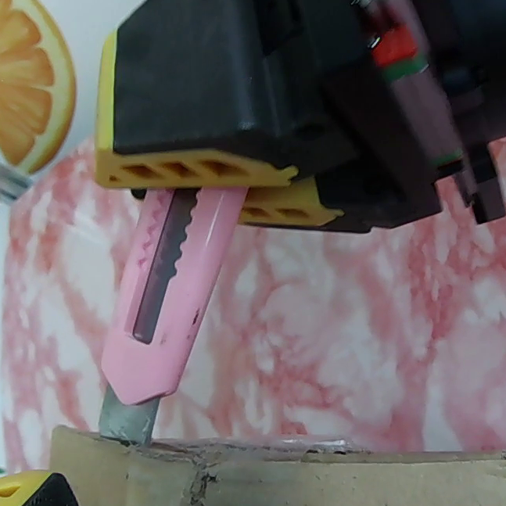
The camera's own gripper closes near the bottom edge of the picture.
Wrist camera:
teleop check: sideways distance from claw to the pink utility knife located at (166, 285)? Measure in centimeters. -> 2.6 centimeters to the left
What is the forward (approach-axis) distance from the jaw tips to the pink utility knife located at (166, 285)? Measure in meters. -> 0.049 meters
